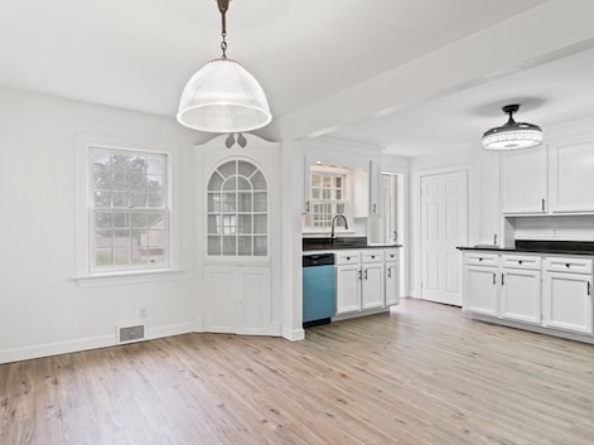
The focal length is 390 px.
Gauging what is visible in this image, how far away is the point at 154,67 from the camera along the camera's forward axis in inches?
123

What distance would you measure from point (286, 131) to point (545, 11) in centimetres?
260

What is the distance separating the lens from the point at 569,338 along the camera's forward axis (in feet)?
14.8

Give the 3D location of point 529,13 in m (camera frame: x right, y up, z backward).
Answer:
(1.33, 1.21, -2.41)

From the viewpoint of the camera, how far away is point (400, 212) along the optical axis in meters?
7.15

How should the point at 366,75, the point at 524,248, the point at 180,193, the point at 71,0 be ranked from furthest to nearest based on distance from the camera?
the point at 524,248, the point at 180,193, the point at 366,75, the point at 71,0

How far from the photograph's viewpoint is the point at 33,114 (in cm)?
363

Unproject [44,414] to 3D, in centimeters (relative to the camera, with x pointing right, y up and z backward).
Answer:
(-170, -129, -251)

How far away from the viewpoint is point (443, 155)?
6598 mm

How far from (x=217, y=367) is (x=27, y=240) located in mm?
2156

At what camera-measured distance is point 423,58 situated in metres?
2.97

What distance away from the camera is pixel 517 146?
13.6ft

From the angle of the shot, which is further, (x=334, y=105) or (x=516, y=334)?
(x=516, y=334)

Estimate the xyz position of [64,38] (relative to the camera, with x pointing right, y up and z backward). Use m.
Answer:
(-1.58, 1.25, -2.64)

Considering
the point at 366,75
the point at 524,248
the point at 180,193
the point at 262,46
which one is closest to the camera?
the point at 262,46

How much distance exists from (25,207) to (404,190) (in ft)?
18.7

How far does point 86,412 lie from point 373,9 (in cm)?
316

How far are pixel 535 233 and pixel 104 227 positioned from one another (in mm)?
5454

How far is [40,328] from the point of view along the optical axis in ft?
11.9

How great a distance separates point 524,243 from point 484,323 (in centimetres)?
127

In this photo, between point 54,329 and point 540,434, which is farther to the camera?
point 54,329

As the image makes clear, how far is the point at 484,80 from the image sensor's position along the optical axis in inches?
106

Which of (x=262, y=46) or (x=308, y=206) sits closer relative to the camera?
(x=262, y=46)
